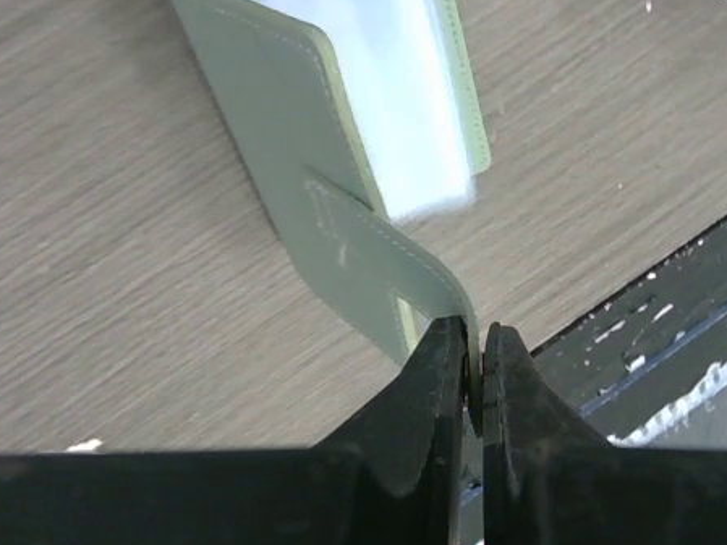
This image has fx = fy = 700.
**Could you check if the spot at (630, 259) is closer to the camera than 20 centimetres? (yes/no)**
No.

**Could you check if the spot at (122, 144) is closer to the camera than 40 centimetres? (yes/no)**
Yes.

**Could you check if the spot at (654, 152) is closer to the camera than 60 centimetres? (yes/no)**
Yes.

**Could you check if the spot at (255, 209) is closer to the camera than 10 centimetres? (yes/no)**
No.

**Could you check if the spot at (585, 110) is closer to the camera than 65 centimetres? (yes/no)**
Yes.

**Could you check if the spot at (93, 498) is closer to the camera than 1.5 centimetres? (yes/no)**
No.

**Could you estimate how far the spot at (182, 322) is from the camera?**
26.5 centimetres.

